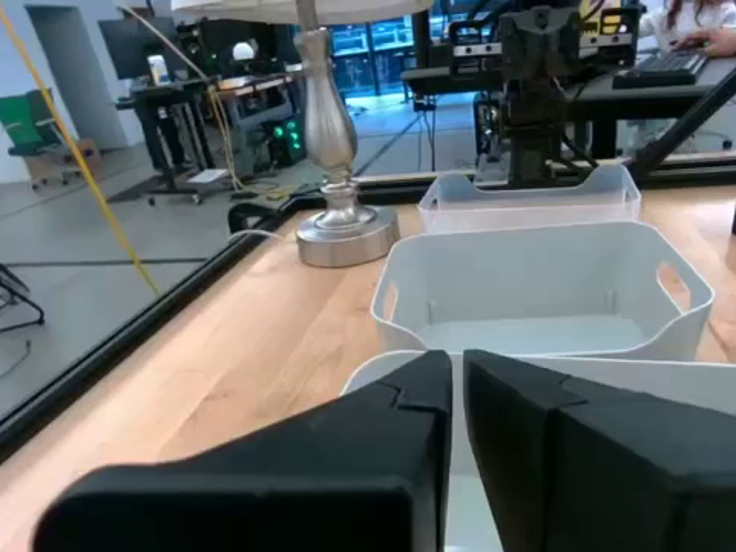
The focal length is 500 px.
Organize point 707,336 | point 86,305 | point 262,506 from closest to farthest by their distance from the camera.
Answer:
point 262,506
point 707,336
point 86,305

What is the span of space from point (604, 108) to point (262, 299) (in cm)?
92.6

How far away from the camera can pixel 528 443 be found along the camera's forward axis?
0.220 feet

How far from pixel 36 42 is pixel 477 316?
5.858 meters

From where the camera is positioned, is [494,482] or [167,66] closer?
[494,482]

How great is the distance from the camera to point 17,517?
0.318 m

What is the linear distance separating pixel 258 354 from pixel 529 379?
1.273 feet

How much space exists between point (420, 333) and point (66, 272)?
3595 mm

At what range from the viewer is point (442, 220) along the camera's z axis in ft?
1.537

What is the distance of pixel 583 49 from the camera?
48.2cm

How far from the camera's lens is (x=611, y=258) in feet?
1.262

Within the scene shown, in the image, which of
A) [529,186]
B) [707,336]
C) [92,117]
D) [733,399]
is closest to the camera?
[733,399]

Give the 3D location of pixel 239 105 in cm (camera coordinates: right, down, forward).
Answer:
(-105.4, -141.9, 420.9)

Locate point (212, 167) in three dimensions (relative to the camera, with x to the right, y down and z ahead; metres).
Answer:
(-1.348, -0.942, 4.441)

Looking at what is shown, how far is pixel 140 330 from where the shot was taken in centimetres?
49.6

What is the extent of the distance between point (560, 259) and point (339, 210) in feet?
0.965

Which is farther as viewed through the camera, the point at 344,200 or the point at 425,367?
the point at 344,200

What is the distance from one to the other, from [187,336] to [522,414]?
0.468 m

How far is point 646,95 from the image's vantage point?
1010 mm

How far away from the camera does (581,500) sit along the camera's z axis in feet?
0.179

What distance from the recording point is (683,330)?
0.244 metres

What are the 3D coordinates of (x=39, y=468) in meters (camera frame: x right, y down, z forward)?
(-0.226, 0.133, 0.356)

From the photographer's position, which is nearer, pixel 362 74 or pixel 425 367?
pixel 425 367
